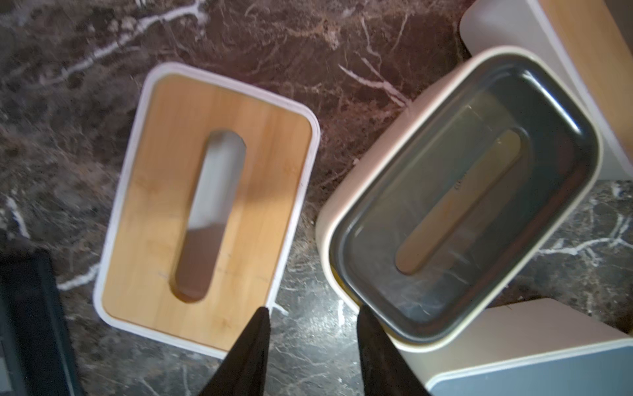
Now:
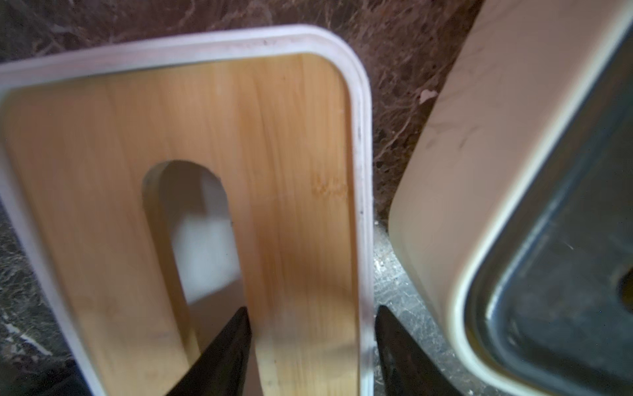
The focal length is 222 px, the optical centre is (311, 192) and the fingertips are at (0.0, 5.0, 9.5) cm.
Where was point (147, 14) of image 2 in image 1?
[232, 62]
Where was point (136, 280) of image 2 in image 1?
[177, 179]
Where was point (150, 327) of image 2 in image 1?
[168, 210]
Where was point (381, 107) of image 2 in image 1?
[333, 157]
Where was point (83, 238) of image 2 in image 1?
[163, 146]
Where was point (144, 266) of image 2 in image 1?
[186, 173]
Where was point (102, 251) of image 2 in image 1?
[169, 156]
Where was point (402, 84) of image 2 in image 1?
[346, 151]
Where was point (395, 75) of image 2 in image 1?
[344, 145]
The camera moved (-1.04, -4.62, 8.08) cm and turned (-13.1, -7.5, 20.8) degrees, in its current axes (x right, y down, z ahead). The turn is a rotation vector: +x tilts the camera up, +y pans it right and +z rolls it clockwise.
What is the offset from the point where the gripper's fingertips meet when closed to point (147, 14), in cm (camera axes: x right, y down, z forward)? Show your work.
Match in image 1: (232, 62)
Lens distortion: small, but non-square pixels can throw off triangulation
Estimated depth ≈ 11.0 cm
Right of the camera ≈ -8.1 cm
Down from the camera ≈ -8.3 cm
From the fingertips = (right, down, depth) - fingertips = (-8.1, -8.3, 11.0) - (0.0, 5.0, 9.5) = (-8.1, -13.3, 1.5) cm
Would the fingertips close on that exact spot? no
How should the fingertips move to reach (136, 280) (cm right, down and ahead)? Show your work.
Match in image 1: (177, 179)
Lens distortion: small
Without the rotation = (177, 179) rotated by (13.1, 7.5, -20.8) degrees = (207, 172)
Shift in y = 172 - 280 = -108 px
Pixels from centre = 172 - 192 = -20 px
Depth = (focal length * move down - pixels from centre * move ahead) / shift = (222 * (-4.62) - (-20) * 8.08) / (-108) = (-1025.64 - (-161.6)) / (-108) = -864.04 / (-108) = 8.0 cm
Right of the camera ≈ -6.3 cm
Down from the camera ≈ 3.0 cm
From the fingertips = (right, down, depth) - fingertips = (-6.3, 3.0, 8.0) - (0.0, 5.0, 9.5) = (-6.3, -2.0, -1.5) cm
Would the fingertips close on that exact spot? no
